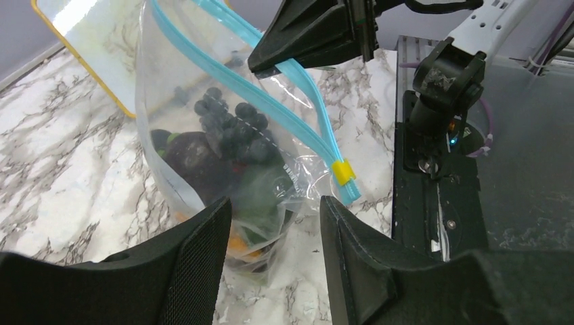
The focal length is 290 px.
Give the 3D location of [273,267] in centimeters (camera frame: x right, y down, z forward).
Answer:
(-2.0, 12.2, 35.4)

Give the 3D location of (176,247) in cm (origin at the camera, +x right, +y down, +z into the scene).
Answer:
(-3.2, 2.3, 8.1)

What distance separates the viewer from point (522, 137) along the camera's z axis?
50.7 centimetres

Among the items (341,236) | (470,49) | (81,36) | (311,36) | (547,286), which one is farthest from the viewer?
(81,36)

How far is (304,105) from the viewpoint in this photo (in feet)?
0.71

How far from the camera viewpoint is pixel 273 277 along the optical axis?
1.135 ft

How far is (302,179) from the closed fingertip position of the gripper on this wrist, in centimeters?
6.1

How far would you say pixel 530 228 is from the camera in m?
0.40

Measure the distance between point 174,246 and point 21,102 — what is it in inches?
24.94

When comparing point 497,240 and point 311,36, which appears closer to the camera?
point 311,36

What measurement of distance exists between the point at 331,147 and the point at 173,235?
118 mm

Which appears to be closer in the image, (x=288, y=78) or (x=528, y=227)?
(x=288, y=78)

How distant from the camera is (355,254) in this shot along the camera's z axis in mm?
77

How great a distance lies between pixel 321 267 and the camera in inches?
14.03

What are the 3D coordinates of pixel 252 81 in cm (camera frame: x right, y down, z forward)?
(-2.8, -6.5, 22.7)

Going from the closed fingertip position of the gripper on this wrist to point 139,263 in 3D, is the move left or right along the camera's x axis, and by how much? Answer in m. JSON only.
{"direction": "left", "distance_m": 0.027}

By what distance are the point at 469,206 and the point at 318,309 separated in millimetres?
263

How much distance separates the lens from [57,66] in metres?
0.58

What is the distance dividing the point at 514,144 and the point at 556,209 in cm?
12.6

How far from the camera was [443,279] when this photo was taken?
4.0 centimetres

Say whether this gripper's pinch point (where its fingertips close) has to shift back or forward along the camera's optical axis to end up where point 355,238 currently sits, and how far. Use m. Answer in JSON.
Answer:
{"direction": "back", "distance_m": 0.060}

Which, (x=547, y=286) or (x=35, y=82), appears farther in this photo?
(x=35, y=82)

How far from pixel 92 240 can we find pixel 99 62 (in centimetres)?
26.7

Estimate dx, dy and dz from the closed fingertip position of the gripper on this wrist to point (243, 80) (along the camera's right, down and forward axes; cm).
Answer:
(-2.2, -7.2, 3.4)

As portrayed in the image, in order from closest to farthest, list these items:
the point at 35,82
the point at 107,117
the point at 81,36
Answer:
the point at 81,36, the point at 107,117, the point at 35,82

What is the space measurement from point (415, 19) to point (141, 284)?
796mm

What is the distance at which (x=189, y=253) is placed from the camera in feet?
0.28
